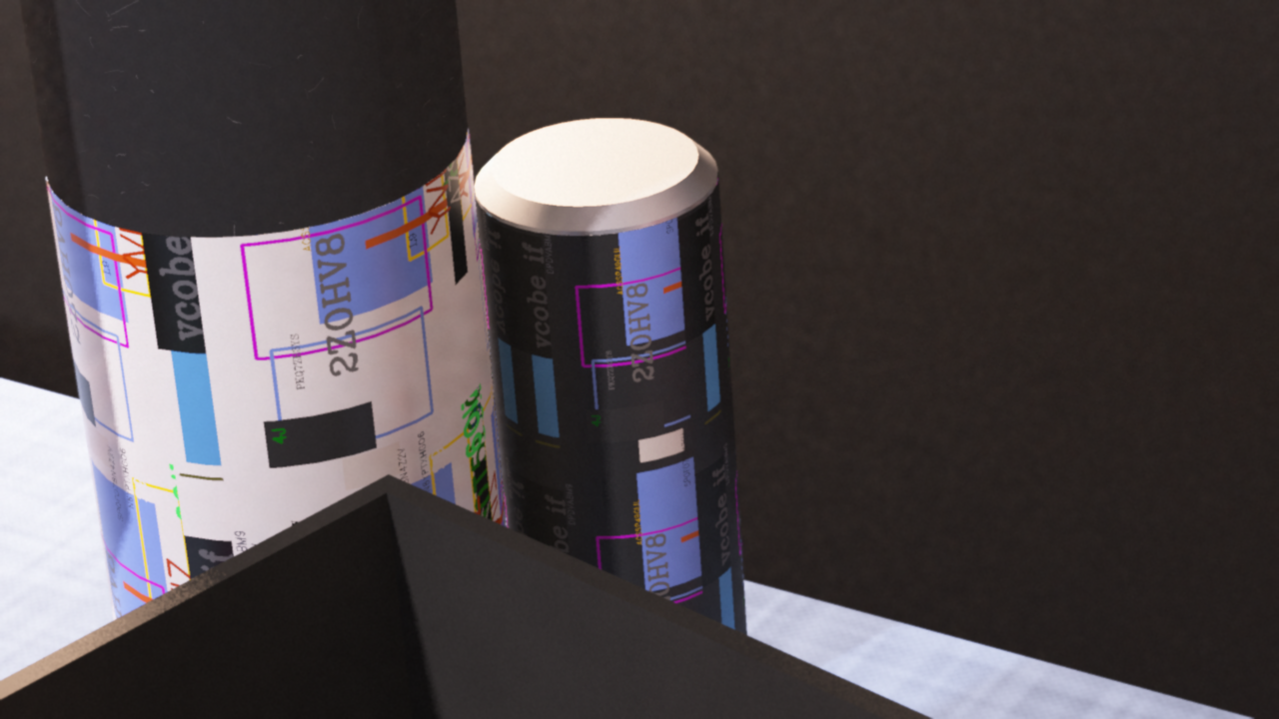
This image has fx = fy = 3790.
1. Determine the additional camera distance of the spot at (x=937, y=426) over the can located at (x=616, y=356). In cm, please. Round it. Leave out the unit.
28
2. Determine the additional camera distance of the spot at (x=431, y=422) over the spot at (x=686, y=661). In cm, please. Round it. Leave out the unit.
11
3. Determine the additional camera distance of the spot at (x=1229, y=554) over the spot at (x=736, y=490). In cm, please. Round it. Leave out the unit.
20
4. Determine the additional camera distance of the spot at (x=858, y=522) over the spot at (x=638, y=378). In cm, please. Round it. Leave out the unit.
31
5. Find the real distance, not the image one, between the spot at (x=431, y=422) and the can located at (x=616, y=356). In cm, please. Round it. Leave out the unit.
5
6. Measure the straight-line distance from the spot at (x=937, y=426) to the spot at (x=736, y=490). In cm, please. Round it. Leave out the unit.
25
